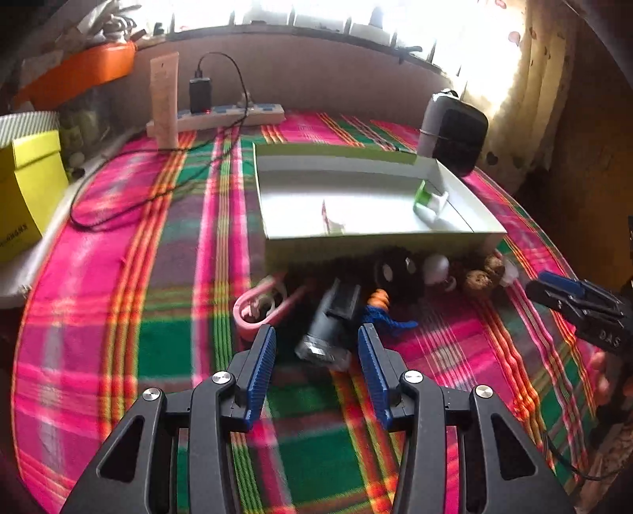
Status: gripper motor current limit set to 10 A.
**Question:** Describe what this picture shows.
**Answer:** A gripper with two black jaws faces a table covered in a colorful plaid cloth, with an open shallow box, several small items and a power strip on it, near a bright window.

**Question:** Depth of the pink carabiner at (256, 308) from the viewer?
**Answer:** 12.8 cm

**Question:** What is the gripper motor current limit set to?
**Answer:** The gripper motor current limit is set to 10 A.

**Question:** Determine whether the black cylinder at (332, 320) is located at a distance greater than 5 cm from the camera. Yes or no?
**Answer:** yes

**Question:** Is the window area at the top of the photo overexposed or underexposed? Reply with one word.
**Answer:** Overexposed

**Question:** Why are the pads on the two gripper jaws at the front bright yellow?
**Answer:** The pads on those jaws are blue, not yellow.

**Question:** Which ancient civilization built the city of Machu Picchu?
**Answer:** Machu Picchu was built by the Inca civilization.

